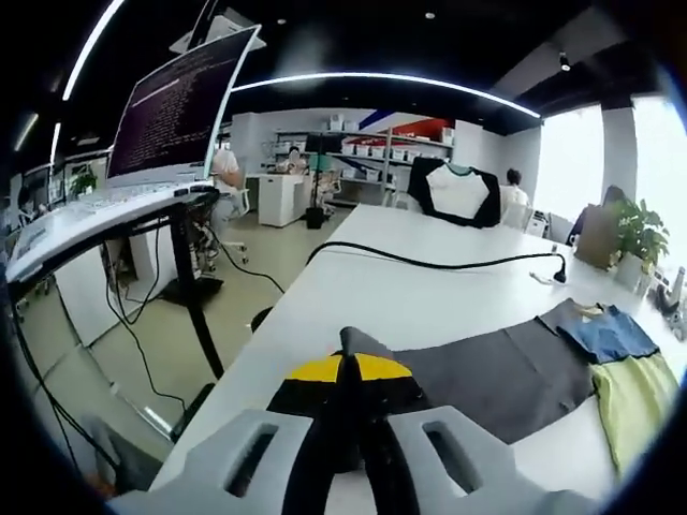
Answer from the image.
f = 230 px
Prompt: By what amount is the long white table at x=419, y=295 deeper than the multicoloured garment at x=526, y=369? Use cm. Round it. Spell it out.
Response: Thirteen centimetres.

Prompt: depth of point x=529, y=170
Use cm. Round it. Spell it out.
Response: Three hundred twelve centimetres.

Prompt: Q: distance between the long white table at x=419, y=295 and point x=172, y=290? Use cm. Round it. Spell it out.
Response: One hundred eighty-two centimetres.

Prompt: Determine the distance from the multicoloured garment at x=526, y=369 to point x=242, y=97. Use cm. Round it. Spell it out.
Response: Six hundred forty-seven centimetres.

Prompt: In this picture, how far from the camera is point x=169, y=157? Use cm. Round it. Spell it out.
Response: Twenty centimetres.

Prompt: Relative to the camera, is point x=242, y=97 nearer than point x=227, y=121? Reply YES or NO.
Response: YES.

